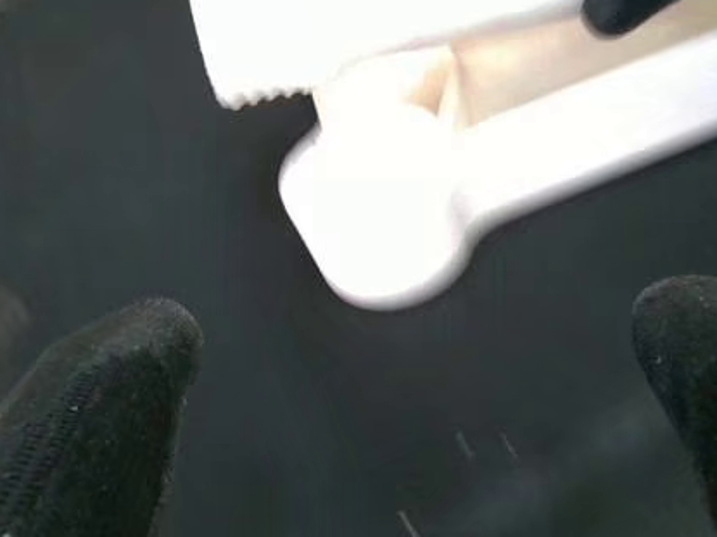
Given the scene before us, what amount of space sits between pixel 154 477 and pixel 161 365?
0.044ft

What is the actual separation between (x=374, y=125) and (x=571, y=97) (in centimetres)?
6.9

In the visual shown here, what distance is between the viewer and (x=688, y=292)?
3.60 inches

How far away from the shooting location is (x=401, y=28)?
0.184 metres

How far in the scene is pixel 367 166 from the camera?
0.211 meters

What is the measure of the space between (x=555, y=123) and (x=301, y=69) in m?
0.093

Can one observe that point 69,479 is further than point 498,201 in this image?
No

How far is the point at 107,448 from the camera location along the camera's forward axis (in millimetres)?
73

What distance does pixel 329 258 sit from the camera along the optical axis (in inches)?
9.41

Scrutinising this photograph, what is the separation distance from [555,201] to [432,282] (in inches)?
2.24

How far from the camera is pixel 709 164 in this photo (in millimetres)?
249

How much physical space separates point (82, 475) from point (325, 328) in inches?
6.84

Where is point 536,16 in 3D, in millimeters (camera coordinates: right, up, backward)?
(50, 71, -193)

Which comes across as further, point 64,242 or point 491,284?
point 64,242

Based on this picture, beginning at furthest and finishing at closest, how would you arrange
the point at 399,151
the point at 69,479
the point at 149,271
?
the point at 149,271
the point at 399,151
the point at 69,479

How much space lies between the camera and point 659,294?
0.097 m

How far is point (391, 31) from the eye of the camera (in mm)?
184

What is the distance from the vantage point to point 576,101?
0.230 metres

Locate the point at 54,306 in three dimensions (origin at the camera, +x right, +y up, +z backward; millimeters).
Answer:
(-122, -15, -285)

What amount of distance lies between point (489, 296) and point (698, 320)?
0.489 ft

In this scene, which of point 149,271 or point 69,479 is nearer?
point 69,479

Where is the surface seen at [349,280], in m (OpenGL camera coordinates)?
(-0.003, -0.004, -0.241)

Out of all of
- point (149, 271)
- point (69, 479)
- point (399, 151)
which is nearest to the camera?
point (69, 479)
